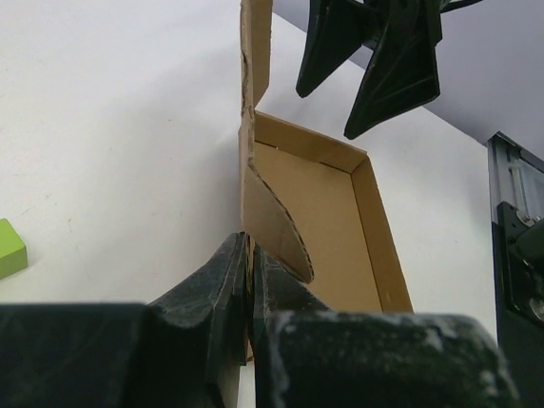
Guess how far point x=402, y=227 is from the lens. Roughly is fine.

Close to 16 in.

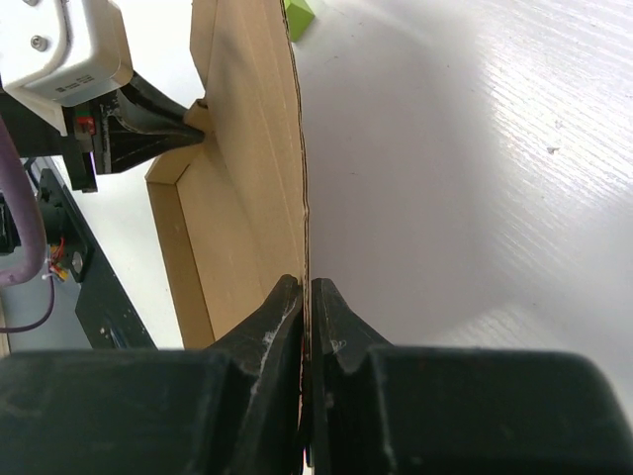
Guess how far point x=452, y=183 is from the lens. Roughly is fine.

Close to 9 in.

